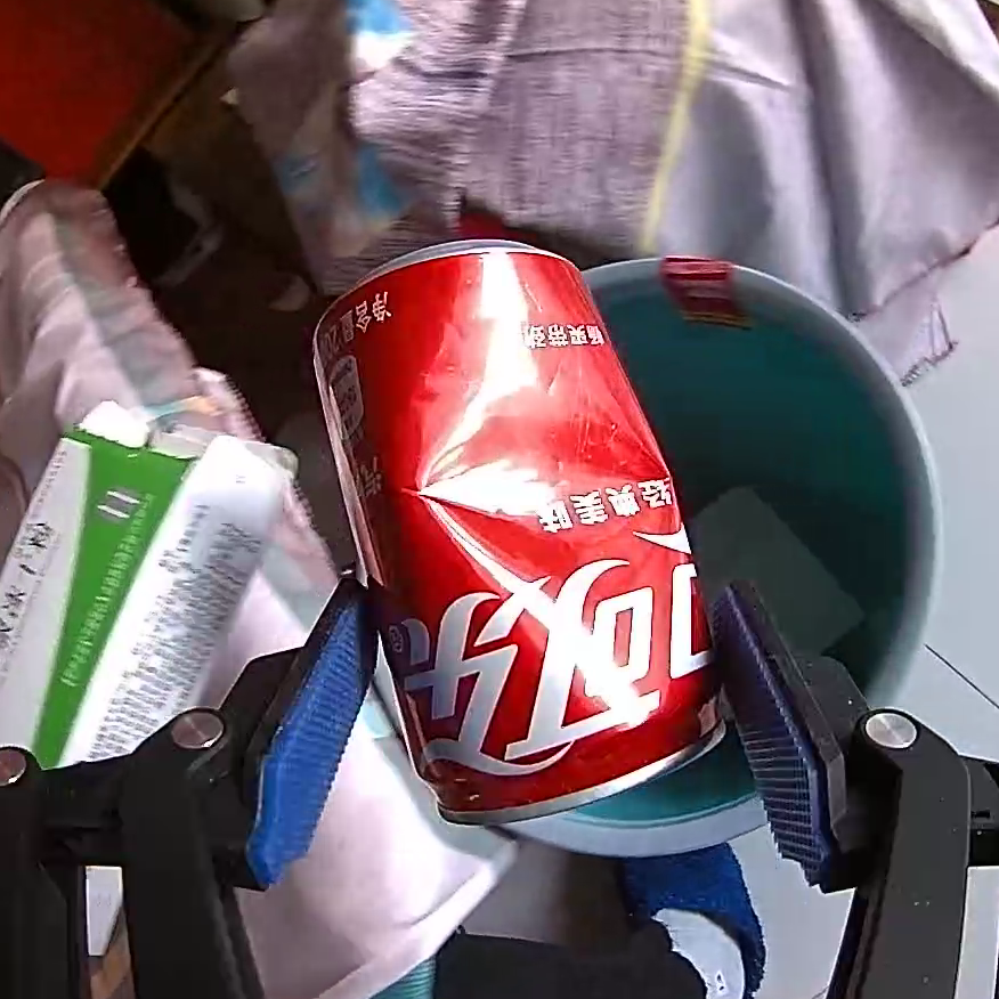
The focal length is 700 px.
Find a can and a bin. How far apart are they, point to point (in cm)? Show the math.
Can: pixel (521, 551), depth ≈ 10.0 cm
Bin: pixel (888, 472), depth ≈ 23.4 cm
Difference in the image plane ≈ 12.9 cm
Depth difference = 23.4 − 10.0 = 13.4 cm
Distance = √(difference in the image plane² + depth difference²) = √(12.9² + 13.4²) = 18.6 cm
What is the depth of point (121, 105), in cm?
55.9
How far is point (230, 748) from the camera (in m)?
0.07
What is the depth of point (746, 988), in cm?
44.1
